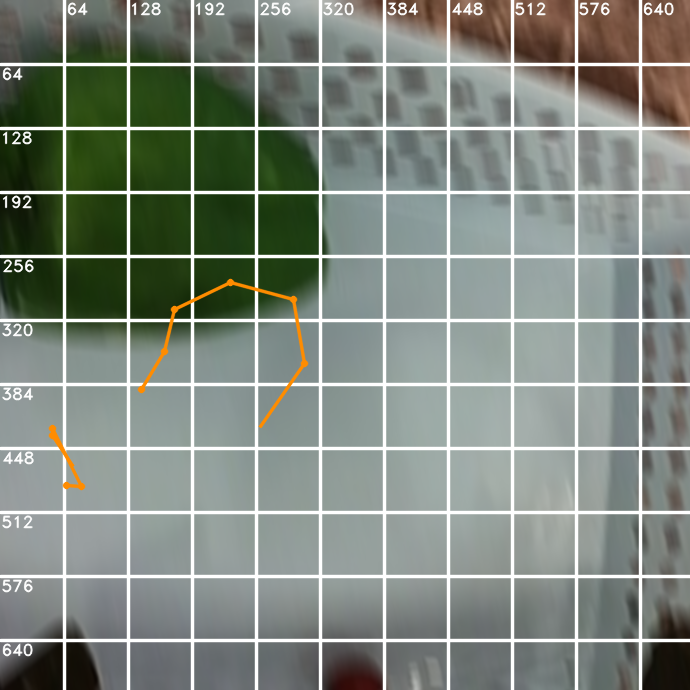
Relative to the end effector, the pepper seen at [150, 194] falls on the left.
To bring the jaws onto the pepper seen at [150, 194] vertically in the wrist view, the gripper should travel 0.048 m up.
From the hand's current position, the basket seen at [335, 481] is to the left.
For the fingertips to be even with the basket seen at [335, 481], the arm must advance 0.115 m.
